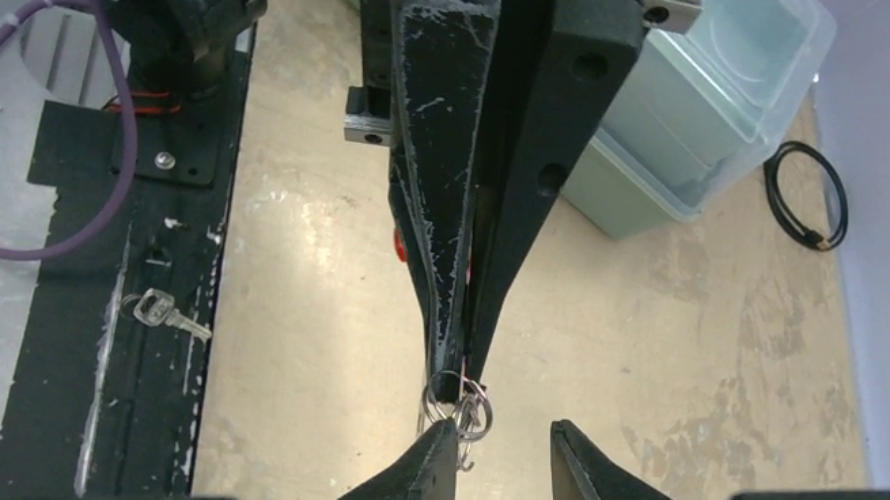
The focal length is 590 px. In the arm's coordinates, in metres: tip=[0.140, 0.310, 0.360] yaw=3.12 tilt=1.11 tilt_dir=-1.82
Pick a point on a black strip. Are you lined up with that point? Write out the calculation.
Black strip: at (75, 372)
Where the gripper would land if lowered vertically: (320, 429)
Gap right in the image ≈ -0.164 m
Gap up in the image ≈ 0.034 m
Image right, in the arm's axes = (cos(yaw), sin(yaw)) = (cos(3.12), sin(3.12)) = (-1.000, 0.022)
Image up, in the arm's axes = (-sin(yaw), cos(yaw)) = (-0.022, -1.000)
Move = gap right × image right + gap up × image up = -0.164 × (-1.000, 0.022) + 0.034 × (-0.022, -1.000) = (0.163, -0.038) m
New position = tip + move = (0.140, 0.310) + (0.163, -0.038) = (0.303, 0.272) m
Length of the move = √(0.163² + (-0.038)²) = 0.167 m
Lined up (within 0.02 m)? 0.167 ≥ 0.02, so no
